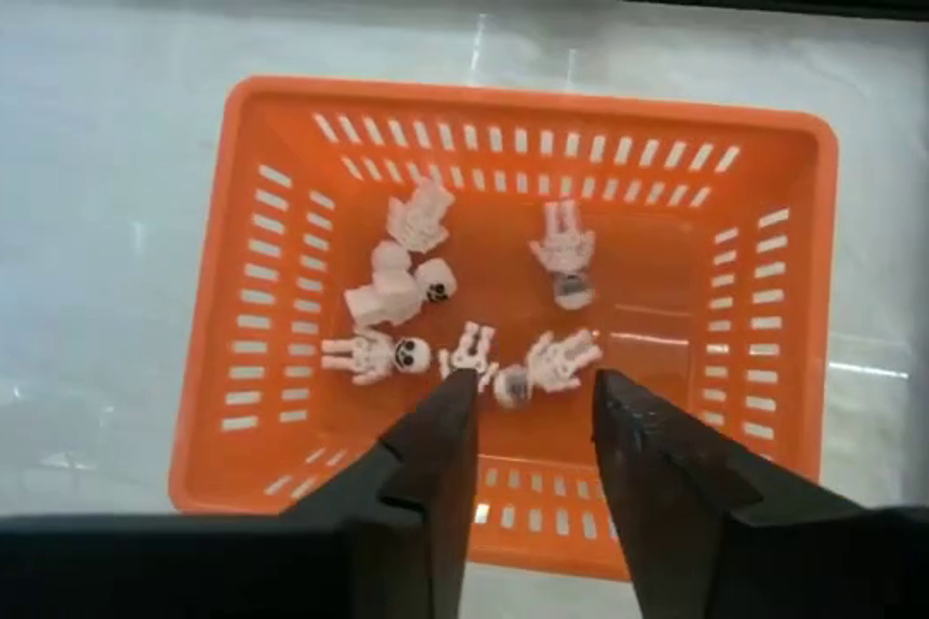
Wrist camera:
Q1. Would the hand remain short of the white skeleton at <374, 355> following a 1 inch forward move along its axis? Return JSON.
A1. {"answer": true}

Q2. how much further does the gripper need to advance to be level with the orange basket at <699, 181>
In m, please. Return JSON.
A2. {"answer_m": 0.069}

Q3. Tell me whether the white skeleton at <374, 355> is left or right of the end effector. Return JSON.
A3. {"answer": "left"}

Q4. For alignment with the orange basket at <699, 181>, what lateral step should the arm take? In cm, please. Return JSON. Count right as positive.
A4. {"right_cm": 4.9}

